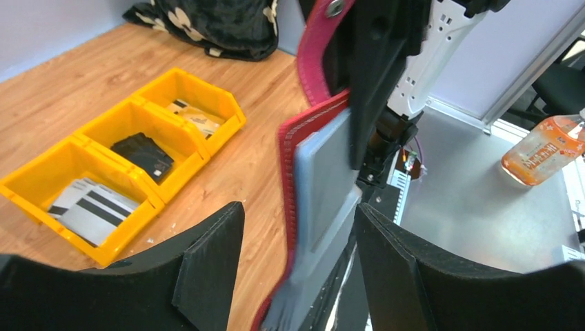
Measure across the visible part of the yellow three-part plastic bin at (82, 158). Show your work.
Real size ≈ 36.0 cm
Edges: (50, 227), (194, 77)
Size in pixels = √((194 - 50)² + (227 - 77)²) = 208 px
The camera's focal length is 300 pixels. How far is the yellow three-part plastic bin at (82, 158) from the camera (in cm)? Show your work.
Depth = focal length · real size / size in pixels = 300 · 36.0 / 208 = 51.9 cm
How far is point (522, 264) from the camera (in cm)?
56.9
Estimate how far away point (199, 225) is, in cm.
10.7
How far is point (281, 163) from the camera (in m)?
0.115
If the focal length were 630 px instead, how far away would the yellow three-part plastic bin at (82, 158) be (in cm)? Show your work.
Depth = focal length · real size / size in pixels = 630 · 36.0 / 208 = 109.0 cm
